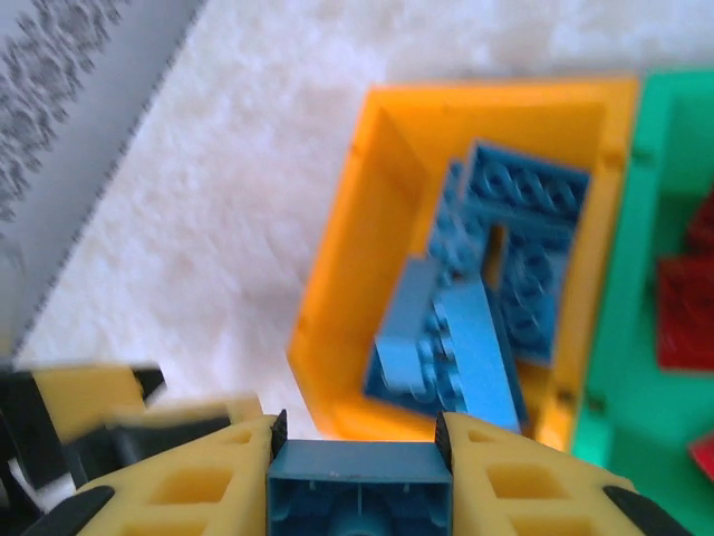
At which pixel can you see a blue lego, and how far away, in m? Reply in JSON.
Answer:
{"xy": [359, 489], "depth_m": 0.076}

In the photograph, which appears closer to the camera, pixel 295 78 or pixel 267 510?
pixel 267 510

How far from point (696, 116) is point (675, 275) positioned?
0.065 metres

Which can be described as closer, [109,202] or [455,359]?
[455,359]

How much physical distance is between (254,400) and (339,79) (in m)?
0.260

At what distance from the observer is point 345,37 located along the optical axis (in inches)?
13.83

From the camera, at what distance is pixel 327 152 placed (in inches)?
12.95

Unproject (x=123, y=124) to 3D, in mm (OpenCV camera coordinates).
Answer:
(-272, -172, 505)

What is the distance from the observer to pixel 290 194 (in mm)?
335

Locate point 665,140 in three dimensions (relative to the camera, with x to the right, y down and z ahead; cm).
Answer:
(10.9, -4.7, 15.4)

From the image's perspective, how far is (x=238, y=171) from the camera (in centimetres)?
36.9

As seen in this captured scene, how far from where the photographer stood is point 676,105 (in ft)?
0.532

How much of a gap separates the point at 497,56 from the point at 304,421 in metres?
0.267

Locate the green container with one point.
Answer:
(658, 201)

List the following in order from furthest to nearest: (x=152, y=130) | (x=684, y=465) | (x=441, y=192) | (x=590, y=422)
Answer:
(x=152, y=130) → (x=441, y=192) → (x=684, y=465) → (x=590, y=422)

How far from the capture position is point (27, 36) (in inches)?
16.21

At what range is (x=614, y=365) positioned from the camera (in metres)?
0.143

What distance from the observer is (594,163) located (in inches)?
8.02

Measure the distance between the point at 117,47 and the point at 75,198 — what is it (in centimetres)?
17.3
